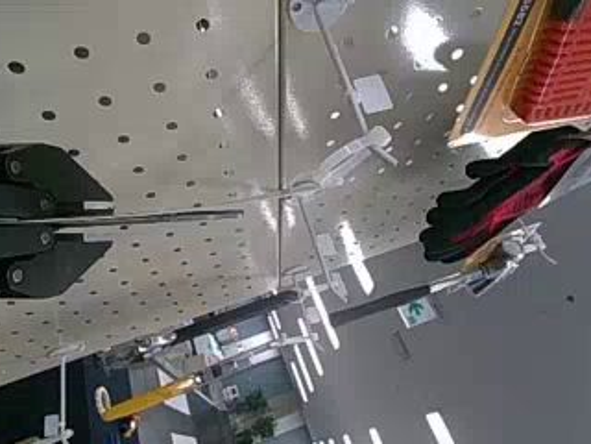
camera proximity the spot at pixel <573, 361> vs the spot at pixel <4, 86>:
The spot at pixel <4, 86>.
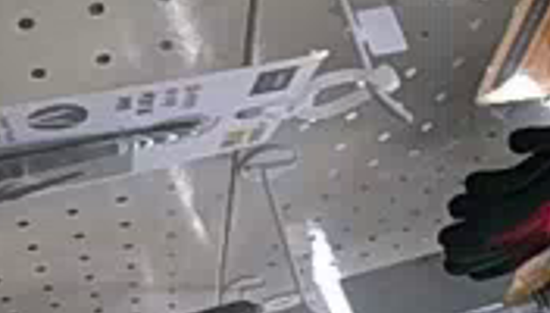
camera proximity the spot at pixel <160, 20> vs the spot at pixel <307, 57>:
The spot at pixel <307, 57>.
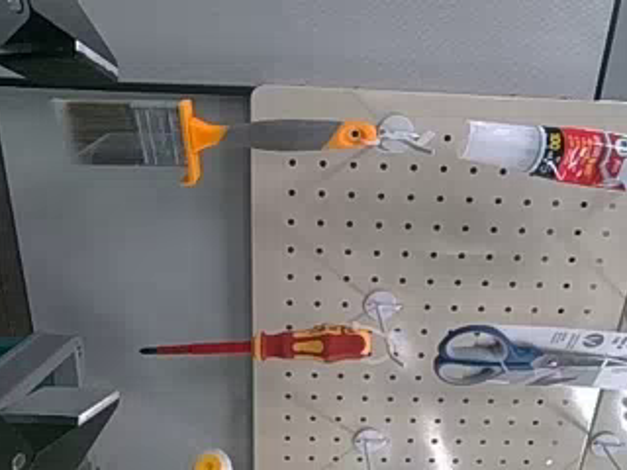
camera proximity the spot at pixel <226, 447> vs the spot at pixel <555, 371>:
The spot at pixel <555, 371>.
